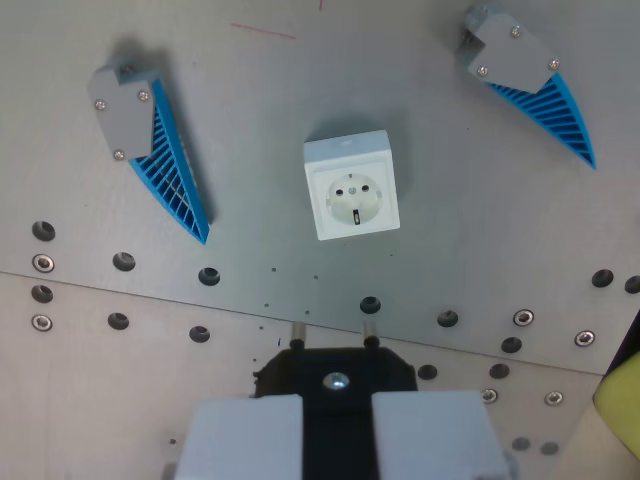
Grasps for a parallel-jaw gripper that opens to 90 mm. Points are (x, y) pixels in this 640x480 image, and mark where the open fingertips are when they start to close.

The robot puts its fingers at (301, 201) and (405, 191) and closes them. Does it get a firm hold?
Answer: Yes

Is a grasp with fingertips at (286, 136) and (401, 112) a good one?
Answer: No

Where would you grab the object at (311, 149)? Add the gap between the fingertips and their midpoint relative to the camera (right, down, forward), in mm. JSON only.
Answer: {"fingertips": [[297, 190], [407, 174]], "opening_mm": 83, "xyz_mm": [26, -45, 449]}

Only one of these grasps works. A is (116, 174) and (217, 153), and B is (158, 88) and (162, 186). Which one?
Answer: A

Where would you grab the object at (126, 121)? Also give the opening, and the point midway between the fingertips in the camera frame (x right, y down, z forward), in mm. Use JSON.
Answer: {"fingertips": [[118, 163], [197, 146]], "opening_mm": 62, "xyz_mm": [-119, -66, 454]}

